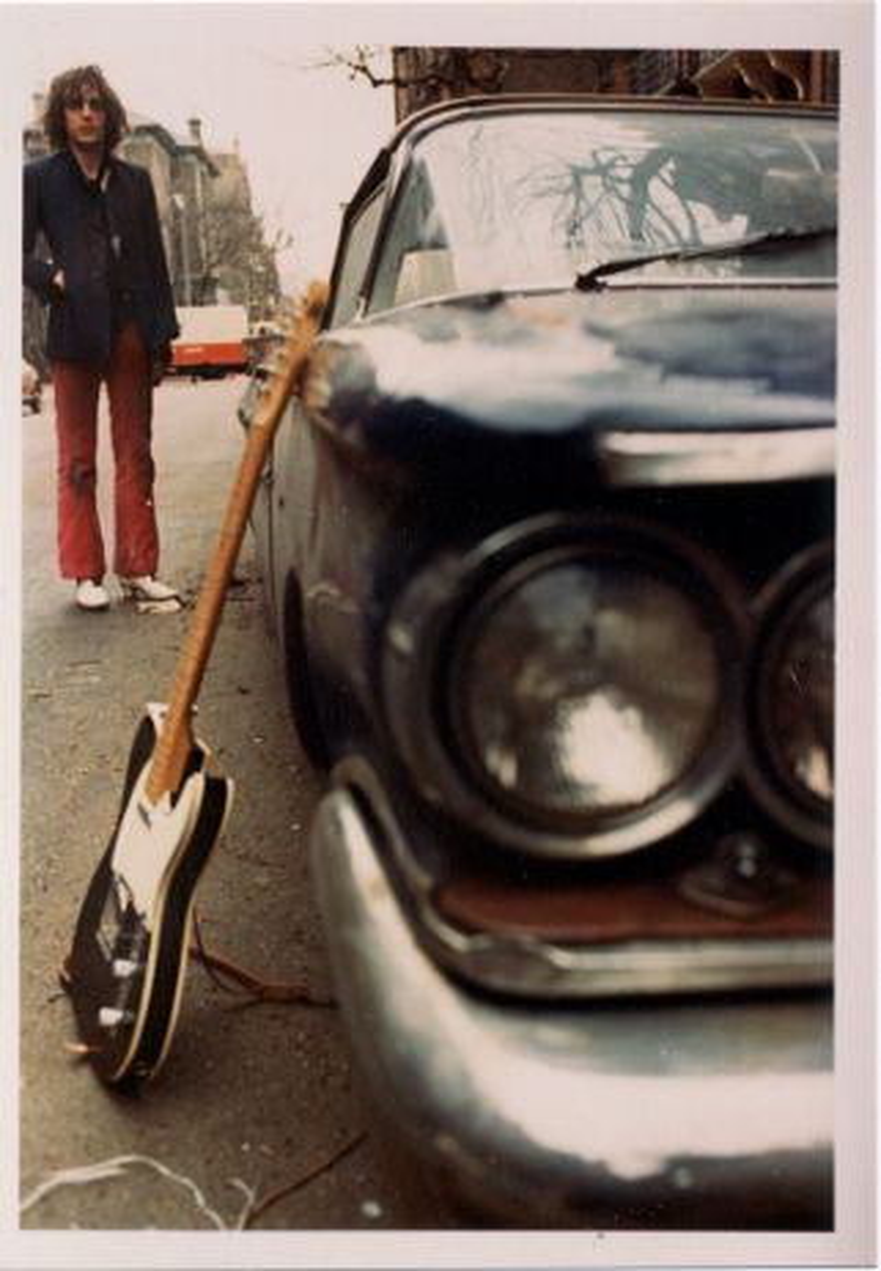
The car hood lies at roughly 4.47 m from the camera.
